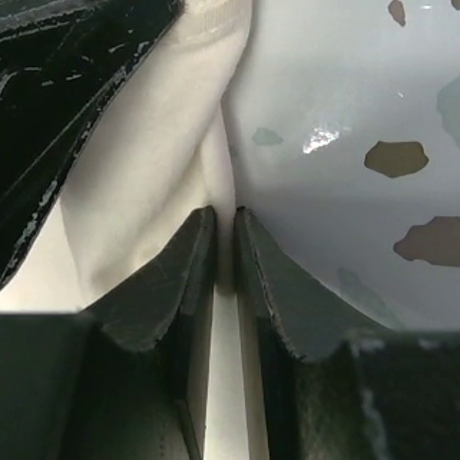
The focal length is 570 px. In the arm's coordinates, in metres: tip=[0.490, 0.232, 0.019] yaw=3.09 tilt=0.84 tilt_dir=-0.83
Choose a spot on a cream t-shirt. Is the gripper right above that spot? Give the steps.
Cream t-shirt: pixel (176, 131)
Spot straight below the gripper: (223, 221)
Error right in the image ≈ -0.005 m
Error up in the image ≈ 0.027 m
Image right, in the arm's axes = (cos(yaw), sin(yaw)) = (cos(3.09), sin(3.09)) = (-0.999, 0.052)
Image up, in the arm's axes = (-sin(yaw), cos(yaw)) = (-0.052, -0.999)
Move = error right × image right + error up × image up = -0.005 × (-0.999, 0.052) + 0.027 × (-0.052, -0.999) = (0.004, -0.027) m
New position = tip + move = (0.490, 0.232) + (0.004, -0.027) = (0.494, 0.205) m
Length of the move = √(0.004² + (-0.027)²) = 0.027 m
Lined up (within 0.02 m)? 0.027 ≥ 0.02, so no
